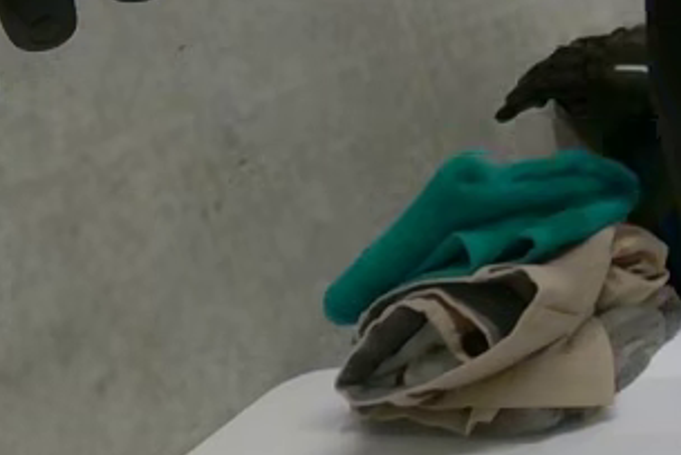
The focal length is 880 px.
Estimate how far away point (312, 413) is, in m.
0.850
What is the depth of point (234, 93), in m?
1.023
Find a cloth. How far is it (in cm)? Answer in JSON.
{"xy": [511, 348], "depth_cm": 58.5}
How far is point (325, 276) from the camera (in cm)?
110.3
